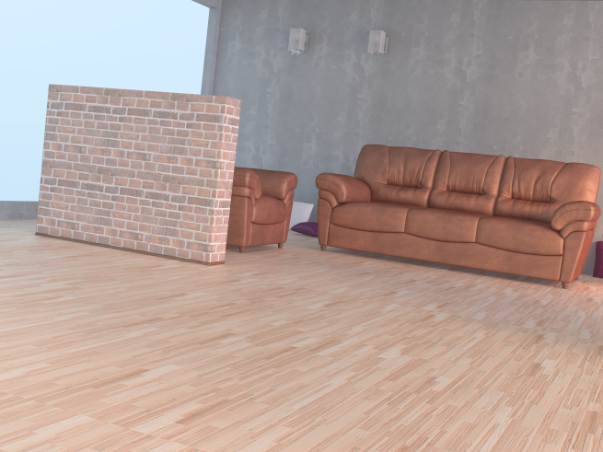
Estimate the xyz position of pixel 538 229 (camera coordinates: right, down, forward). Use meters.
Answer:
(1.75, 0.03, 6.16)

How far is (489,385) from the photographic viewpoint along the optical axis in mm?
2842

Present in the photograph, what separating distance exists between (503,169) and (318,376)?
478cm

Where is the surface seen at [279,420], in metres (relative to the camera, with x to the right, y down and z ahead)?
(-0.06, 0.51, 2.16)

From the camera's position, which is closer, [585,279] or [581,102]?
[585,279]

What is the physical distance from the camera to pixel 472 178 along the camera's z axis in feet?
23.1

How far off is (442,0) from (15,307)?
6.16 metres

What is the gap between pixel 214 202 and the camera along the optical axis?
16.6 feet

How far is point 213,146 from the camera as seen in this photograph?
506 cm

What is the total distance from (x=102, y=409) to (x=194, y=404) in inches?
10.2

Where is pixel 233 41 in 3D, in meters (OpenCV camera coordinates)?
(-0.76, -2.06, 9.10)

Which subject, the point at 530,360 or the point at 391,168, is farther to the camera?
the point at 391,168

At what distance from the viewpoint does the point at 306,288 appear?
460 cm

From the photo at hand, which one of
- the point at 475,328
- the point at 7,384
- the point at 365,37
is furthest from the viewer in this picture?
the point at 365,37

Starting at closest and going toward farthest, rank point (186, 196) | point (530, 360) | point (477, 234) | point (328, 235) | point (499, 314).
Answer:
point (530, 360) < point (499, 314) < point (186, 196) < point (477, 234) < point (328, 235)

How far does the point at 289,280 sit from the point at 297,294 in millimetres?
496

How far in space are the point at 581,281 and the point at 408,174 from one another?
1683 mm

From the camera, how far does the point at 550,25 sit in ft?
25.5

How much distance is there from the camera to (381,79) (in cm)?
843

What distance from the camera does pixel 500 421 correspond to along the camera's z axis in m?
2.42

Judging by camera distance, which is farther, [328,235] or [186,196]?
[328,235]

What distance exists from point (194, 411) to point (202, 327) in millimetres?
1091

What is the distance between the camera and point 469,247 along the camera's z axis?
6368mm
